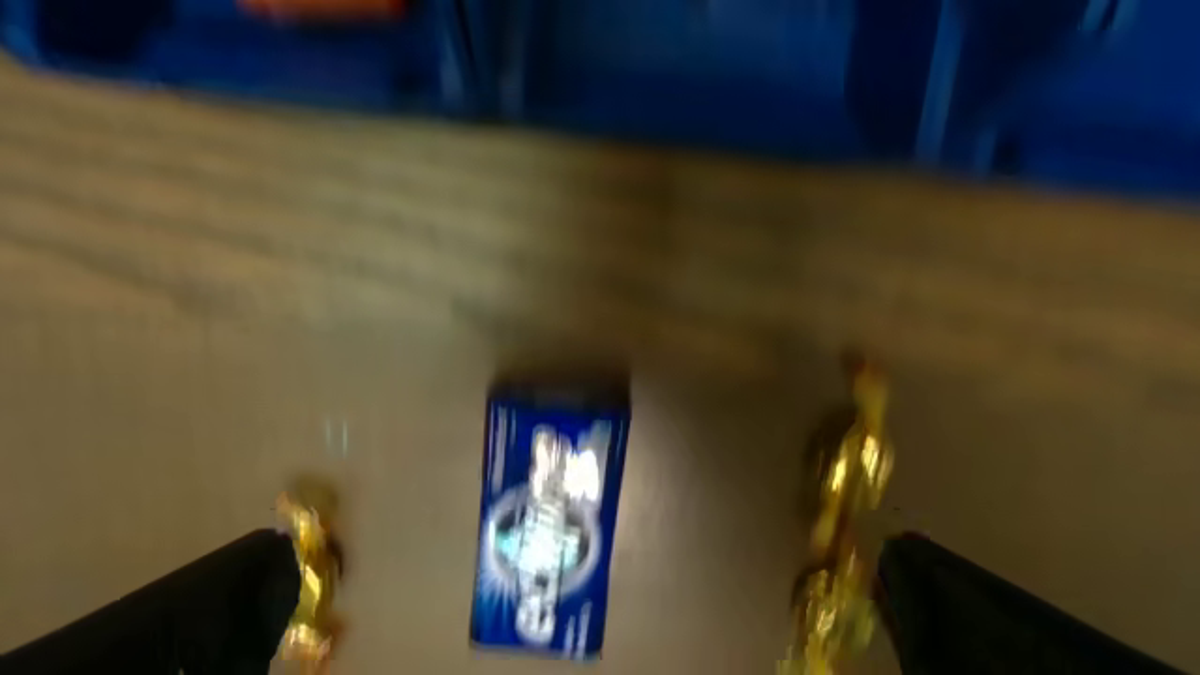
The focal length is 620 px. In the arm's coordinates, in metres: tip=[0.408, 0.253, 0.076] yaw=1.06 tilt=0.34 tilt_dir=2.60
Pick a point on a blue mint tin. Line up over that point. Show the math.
Blue mint tin: pixel (555, 422)
Going straight down, the gripper lands at: (598, 421)
Offset right in the picture ≈ -0.011 m
Offset up in the picture ≈ -0.001 m
Picture right, in the arm's axes = (cos(yaw), sin(yaw)) = (cos(1.06), sin(1.06)) = (0.489, 0.872)
Picture up, in the arm's axes = (-sin(yaw), cos(yaw)) = (-0.872, 0.489)
Move = offset right * picture right + offset up * picture up = -0.011 * (0.489, 0.872) + (-0.001) * (-0.872, 0.489) = (-0.005, -0.010) m
Goal = tip + move = (0.408, 0.253) + (-0.005, -0.010) = (0.403, 0.243) m
Length of the move = sqrt((-0.005)^2 + (-0.010)^2) = 0.011 m
Lined up before moving (within 0.02 m)? 0.011 < 0.02, so yes
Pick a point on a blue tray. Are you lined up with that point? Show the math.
Blue tray: pixel (389, 64)
Going straight down, the gripper lands at: (598, 421)
Offset right in the picture ≈ -0.051 m
Offset up in the picture ≈ 0.087 m
Picture right, in the arm's axes = (cos(yaw), sin(yaw)) = (cos(1.06), sin(1.06)) = (0.489, 0.872)
Picture up, in the arm's axes = (-sin(yaw), cos(yaw)) = (-0.872, 0.489)
Move = offset right * picture right + offset up * picture up = -0.051 * (0.489, 0.872) + 0.087 * (-0.872, 0.489) = (-0.101, -0.002) m
Goal = tip + move = (0.408, 0.253) + (-0.101, -0.002) = (0.307, 0.251) m
Length of the move = sqrt((-0.101)^2 + (-0.002)^2) = 0.101 m
Lined up (within 0.02 m)? 0.101 >= 0.02, so no
